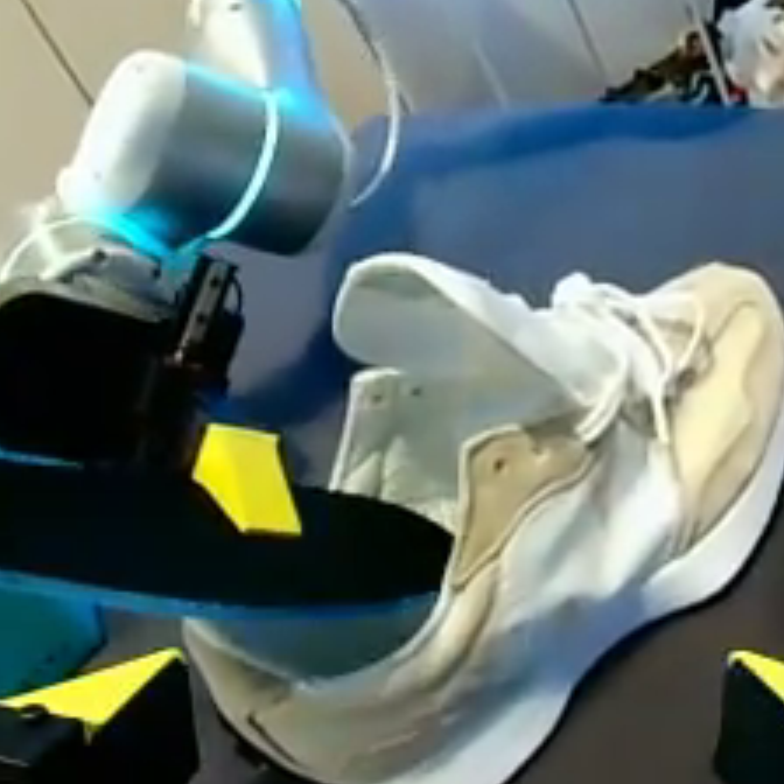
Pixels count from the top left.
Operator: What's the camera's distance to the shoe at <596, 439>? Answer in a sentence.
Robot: That's 24 cm.
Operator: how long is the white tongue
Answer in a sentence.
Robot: My estimate is 9 cm.
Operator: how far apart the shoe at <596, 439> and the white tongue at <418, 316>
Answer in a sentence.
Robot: I get 7 cm.
